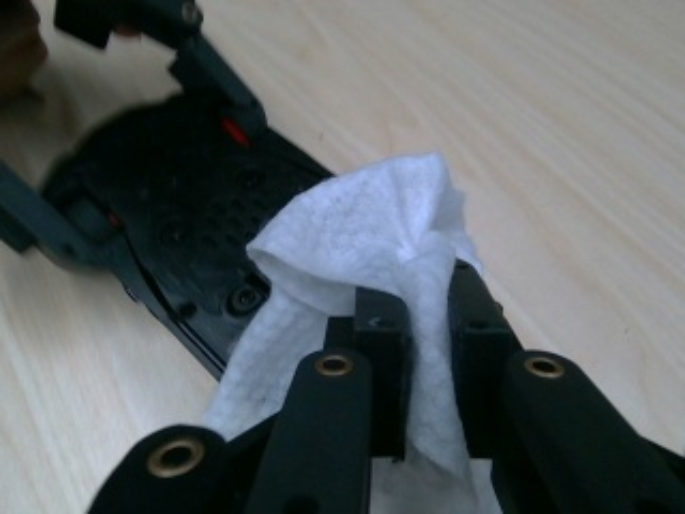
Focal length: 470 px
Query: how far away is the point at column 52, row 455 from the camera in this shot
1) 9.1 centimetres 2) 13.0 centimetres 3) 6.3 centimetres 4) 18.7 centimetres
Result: 2)
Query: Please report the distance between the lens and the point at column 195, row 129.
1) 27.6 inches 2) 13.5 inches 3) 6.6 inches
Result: 3)
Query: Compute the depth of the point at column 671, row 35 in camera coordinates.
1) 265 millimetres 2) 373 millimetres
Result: 1)
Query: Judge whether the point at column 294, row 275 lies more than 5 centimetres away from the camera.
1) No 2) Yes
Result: 2)
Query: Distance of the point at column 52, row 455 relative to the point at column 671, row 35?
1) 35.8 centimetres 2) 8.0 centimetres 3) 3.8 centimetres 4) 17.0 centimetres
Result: 1)
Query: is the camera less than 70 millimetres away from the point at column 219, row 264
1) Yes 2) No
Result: 2)
